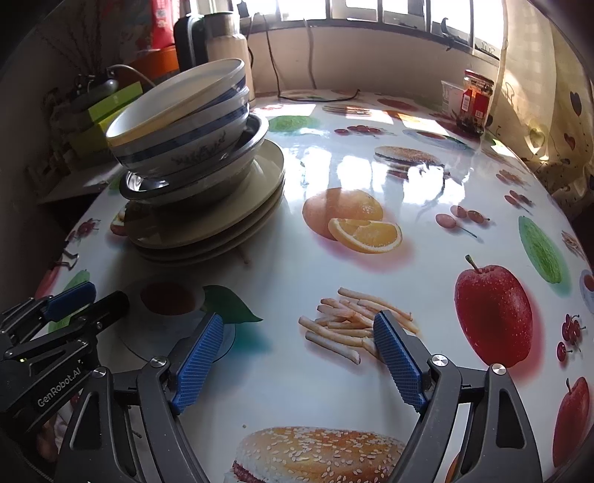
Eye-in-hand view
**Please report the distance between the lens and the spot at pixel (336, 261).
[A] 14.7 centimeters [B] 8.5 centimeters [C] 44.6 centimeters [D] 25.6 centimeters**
A

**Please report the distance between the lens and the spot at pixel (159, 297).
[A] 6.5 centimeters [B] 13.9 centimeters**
B

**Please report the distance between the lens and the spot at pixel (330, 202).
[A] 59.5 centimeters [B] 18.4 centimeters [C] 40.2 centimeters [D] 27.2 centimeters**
B

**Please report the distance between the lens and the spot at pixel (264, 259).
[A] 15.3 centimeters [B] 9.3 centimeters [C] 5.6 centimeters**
A

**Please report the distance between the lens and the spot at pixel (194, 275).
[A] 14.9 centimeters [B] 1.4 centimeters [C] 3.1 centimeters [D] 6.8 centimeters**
A

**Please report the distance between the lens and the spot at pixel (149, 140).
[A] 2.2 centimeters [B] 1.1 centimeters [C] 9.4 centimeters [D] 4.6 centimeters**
C

